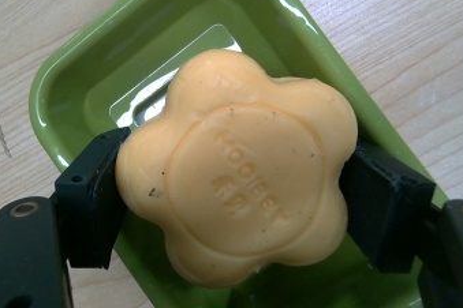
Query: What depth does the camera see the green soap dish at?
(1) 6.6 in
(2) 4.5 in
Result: 2
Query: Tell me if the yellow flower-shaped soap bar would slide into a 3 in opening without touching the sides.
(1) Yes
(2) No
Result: 1
